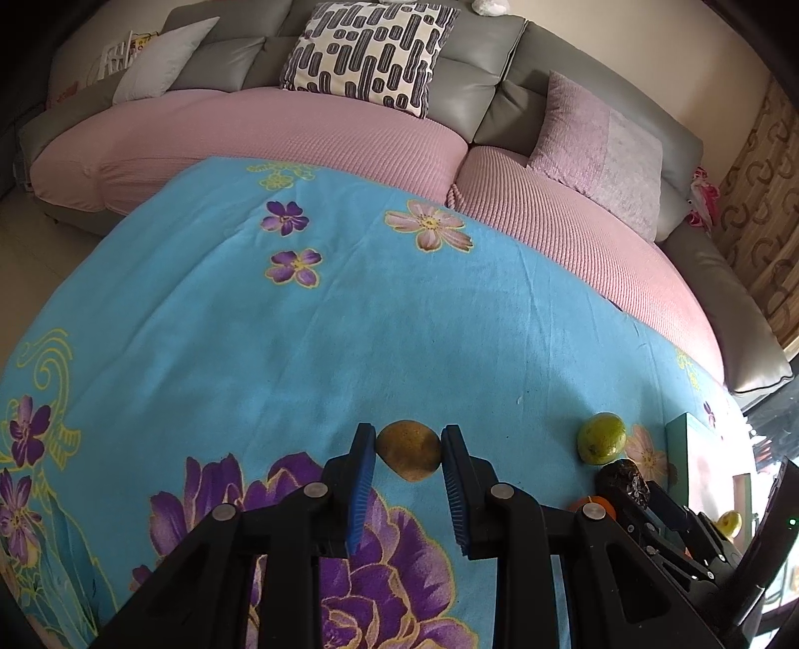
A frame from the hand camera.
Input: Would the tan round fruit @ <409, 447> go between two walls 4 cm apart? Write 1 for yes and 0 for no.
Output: 1
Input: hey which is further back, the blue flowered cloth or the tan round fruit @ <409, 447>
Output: The blue flowered cloth
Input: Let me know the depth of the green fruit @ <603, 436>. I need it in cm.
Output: 17.6 cm
